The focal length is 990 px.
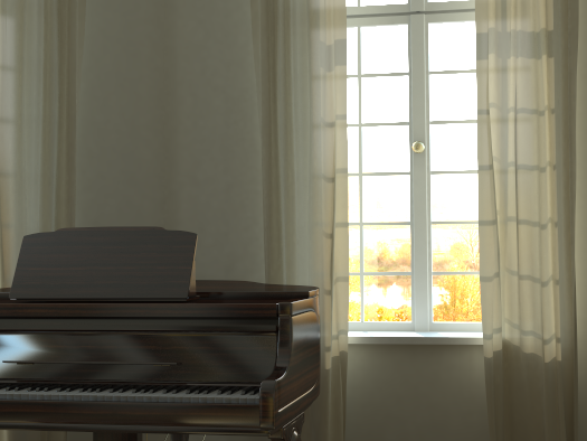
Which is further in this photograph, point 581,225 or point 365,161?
point 365,161

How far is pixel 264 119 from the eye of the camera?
538 centimetres

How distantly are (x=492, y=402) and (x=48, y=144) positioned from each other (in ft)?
8.70

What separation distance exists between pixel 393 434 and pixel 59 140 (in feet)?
7.78

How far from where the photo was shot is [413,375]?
5.37 metres

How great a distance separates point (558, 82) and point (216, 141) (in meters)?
1.93

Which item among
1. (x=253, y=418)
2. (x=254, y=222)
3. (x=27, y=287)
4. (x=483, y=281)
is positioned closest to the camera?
(x=253, y=418)

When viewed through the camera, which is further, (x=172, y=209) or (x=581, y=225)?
(x=172, y=209)

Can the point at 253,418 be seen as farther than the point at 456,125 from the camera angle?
No

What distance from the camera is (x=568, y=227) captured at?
5.08m

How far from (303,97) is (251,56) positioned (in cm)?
47

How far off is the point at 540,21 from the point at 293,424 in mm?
2628

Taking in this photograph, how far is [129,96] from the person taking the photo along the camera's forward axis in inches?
222

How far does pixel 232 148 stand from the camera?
18.5ft

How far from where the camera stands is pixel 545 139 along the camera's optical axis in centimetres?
504

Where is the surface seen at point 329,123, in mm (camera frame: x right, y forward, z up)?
(191, 5256, 514)

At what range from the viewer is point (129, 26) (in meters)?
5.65

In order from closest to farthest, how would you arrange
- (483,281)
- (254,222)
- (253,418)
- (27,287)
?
(253,418) < (27,287) < (483,281) < (254,222)

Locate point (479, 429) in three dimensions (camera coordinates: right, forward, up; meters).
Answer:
(1.00, 5.28, -1.12)

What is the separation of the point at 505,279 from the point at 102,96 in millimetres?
2423

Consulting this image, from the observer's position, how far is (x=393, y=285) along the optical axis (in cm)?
573

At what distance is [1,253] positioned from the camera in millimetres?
4983

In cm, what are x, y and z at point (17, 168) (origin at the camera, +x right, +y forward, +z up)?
(-139, 509, 26)
